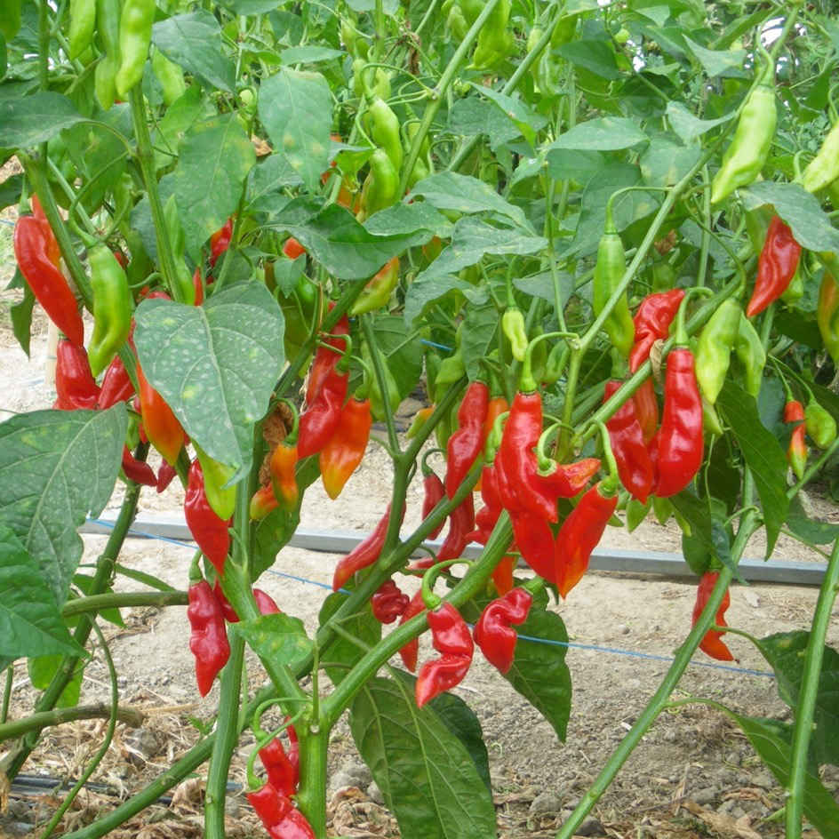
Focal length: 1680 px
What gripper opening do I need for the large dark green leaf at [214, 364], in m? 0.070
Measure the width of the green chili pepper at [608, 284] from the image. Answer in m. 0.015
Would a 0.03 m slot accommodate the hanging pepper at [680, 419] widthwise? yes
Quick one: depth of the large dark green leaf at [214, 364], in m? 0.676
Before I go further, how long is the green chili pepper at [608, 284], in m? 0.067
